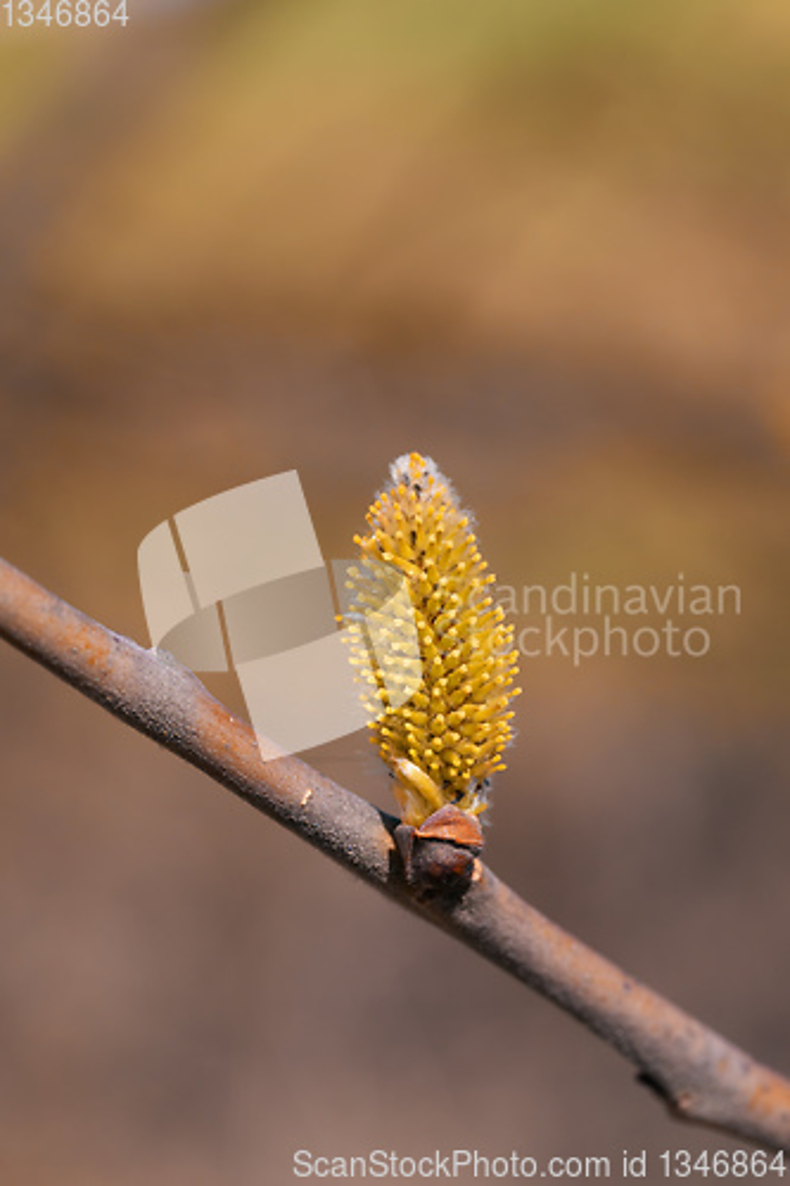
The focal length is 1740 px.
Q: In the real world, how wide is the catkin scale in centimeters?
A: 1.5 cm
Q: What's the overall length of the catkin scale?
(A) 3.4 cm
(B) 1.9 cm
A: A
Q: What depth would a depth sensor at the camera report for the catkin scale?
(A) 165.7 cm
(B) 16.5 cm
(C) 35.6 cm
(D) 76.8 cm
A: B
